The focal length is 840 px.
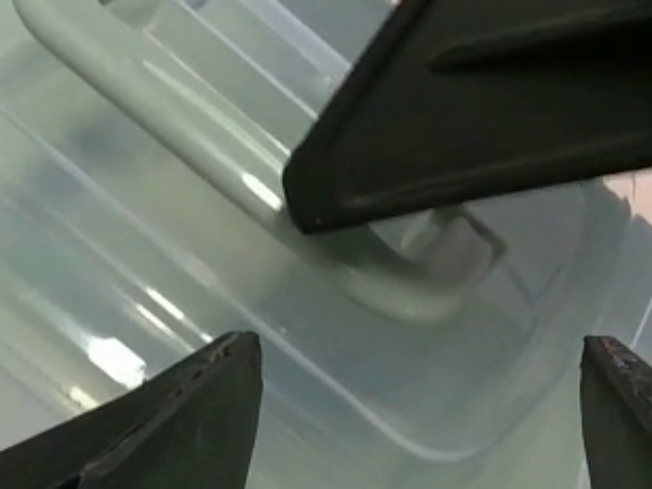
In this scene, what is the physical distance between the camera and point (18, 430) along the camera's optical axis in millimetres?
230

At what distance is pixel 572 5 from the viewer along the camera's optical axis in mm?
131

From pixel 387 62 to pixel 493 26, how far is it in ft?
0.059

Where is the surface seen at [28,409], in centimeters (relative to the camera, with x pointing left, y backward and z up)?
(7.8, -23.3, -4.4)

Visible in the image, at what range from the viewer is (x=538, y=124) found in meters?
0.135

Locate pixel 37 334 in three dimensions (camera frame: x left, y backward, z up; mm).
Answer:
(78, -242, -25)

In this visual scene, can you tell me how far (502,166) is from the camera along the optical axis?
0.447ft

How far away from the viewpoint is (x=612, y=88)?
0.132m

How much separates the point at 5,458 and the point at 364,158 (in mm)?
70

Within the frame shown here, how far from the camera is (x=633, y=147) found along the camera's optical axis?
132 millimetres

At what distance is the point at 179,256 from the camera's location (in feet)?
0.880

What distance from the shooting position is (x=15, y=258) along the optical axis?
0.819 feet

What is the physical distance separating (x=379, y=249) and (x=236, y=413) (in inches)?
1.85

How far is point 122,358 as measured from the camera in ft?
0.810

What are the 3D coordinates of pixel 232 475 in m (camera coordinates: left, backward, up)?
(0.015, -0.136, -0.037)
